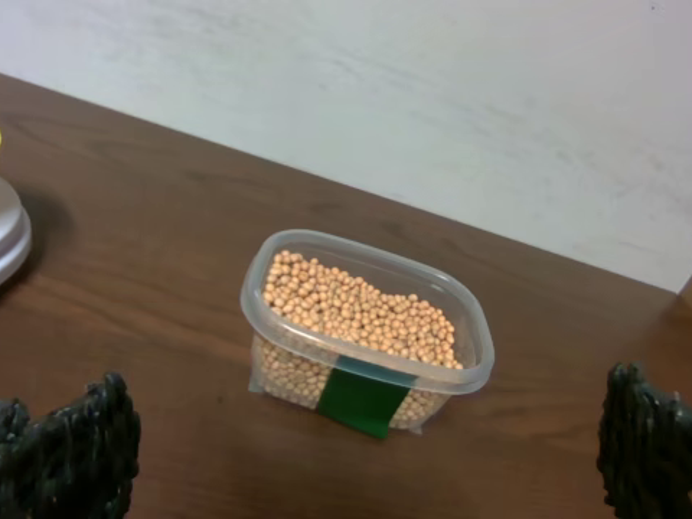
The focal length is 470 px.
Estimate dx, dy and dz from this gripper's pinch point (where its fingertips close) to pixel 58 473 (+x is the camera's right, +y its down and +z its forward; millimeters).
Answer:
(-48, 0, -20)

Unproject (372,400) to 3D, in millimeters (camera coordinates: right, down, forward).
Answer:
(16, 83, 277)

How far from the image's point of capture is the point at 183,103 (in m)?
0.575

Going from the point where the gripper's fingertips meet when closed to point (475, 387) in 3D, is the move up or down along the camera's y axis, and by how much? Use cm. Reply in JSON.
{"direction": "down", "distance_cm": 3.8}

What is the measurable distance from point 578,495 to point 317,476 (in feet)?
0.576

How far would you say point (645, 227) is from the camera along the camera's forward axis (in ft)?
2.142

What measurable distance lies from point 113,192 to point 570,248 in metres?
0.592

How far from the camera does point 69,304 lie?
1.038 ft

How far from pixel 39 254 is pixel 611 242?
2.264ft

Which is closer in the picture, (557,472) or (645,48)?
(557,472)

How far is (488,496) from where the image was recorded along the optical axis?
282 mm

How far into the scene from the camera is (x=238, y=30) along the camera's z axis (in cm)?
53.6

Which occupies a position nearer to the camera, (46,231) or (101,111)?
(46,231)

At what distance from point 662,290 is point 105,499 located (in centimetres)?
78.4

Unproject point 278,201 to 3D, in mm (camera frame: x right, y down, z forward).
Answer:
(-74, -65, 526)

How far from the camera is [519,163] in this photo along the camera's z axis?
61.0cm

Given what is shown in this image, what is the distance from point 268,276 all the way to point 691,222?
654 millimetres

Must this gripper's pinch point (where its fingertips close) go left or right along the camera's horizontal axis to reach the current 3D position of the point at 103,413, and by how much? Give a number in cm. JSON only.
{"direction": "left", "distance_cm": 4.7}

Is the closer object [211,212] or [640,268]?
[211,212]

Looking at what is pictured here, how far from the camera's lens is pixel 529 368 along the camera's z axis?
40.2cm

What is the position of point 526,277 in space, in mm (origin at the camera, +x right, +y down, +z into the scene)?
(219, 22, 560)

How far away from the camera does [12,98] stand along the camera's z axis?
545 millimetres

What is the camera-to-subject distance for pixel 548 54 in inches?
21.44

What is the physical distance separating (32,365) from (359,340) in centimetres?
18.8

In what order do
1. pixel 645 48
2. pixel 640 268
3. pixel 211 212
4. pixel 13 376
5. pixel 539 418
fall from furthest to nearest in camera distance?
pixel 640 268 > pixel 645 48 > pixel 211 212 > pixel 539 418 > pixel 13 376

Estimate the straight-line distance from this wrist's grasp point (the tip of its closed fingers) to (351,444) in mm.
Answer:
207

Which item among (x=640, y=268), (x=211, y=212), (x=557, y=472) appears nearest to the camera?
(x=557, y=472)
